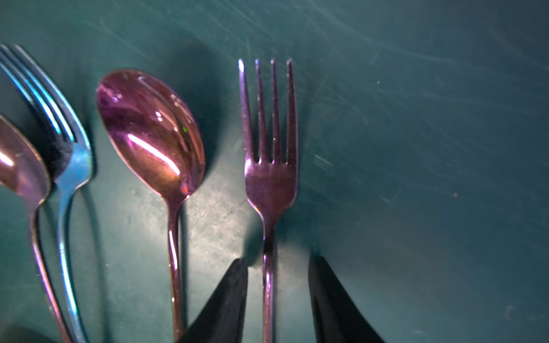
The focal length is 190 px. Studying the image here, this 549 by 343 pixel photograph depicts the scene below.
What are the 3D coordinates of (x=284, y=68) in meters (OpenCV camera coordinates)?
(0.005, -0.037, 0.078)

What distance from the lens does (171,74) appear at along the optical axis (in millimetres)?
82

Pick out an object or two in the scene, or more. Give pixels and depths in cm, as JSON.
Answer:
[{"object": "purple spoon", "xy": [151, 130], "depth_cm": 7.3}, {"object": "purple fork", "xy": [270, 178], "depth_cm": 8.5}, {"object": "mat", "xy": [416, 148], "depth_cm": 8.0}]

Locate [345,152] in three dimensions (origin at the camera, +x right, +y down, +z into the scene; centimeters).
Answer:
(3.1, -0.6, 8.3)

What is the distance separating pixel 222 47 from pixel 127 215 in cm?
9.0

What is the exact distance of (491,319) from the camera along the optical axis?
9.3cm

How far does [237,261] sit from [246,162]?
44 mm

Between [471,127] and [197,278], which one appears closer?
[471,127]

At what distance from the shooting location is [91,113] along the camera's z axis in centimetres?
8.9

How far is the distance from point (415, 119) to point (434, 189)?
0.030 meters

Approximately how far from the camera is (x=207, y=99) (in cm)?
8.3

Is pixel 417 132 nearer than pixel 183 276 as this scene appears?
Yes

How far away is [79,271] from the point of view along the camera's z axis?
11.0cm

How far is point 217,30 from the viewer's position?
7.7 centimetres

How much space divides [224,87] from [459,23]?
90 mm

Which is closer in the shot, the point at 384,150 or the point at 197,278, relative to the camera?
the point at 384,150

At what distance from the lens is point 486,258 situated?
0.286ft

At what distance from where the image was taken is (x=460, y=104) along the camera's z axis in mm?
75
